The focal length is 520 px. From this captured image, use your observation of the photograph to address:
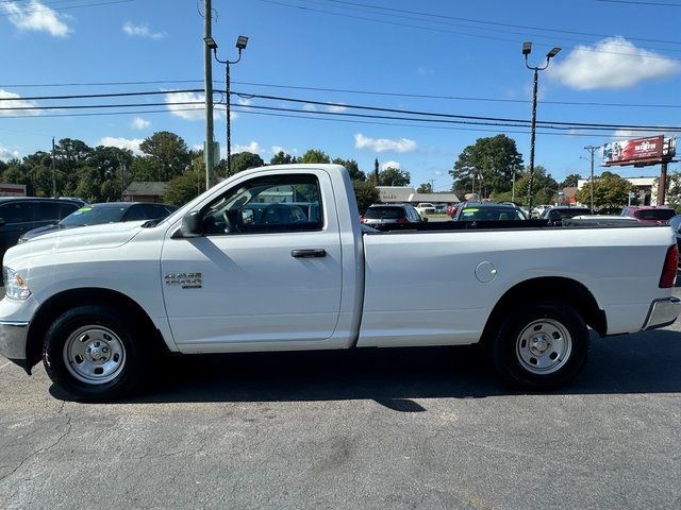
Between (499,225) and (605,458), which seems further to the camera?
(499,225)

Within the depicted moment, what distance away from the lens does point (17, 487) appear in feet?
10.2

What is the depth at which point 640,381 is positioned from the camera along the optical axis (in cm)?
492

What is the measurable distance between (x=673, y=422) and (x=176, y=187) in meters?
61.0

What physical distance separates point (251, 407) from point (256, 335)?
603 millimetres

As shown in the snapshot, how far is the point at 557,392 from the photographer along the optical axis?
4609 mm

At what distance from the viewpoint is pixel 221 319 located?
168 inches

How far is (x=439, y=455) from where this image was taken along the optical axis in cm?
349

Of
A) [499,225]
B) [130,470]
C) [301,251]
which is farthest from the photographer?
[499,225]

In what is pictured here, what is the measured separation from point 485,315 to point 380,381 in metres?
1.19

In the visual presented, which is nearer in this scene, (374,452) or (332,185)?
(374,452)

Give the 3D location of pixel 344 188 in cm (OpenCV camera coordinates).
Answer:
(3, -58, 447)

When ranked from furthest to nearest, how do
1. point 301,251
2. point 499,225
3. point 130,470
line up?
point 499,225 > point 301,251 > point 130,470

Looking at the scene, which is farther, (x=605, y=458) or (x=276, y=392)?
(x=276, y=392)

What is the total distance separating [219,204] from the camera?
4398 millimetres

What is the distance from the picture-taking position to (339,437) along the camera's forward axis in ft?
12.3

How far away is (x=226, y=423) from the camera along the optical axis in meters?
4.00

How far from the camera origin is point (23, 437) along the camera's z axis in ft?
12.4

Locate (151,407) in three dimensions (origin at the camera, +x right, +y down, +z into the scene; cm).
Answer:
(-158, 128, 431)

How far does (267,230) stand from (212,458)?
1.84 metres

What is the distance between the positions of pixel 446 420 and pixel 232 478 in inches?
67.7

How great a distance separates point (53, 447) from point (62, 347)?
3.05ft

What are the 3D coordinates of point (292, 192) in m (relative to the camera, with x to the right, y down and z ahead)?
(-0.43, -0.55, 4.55)
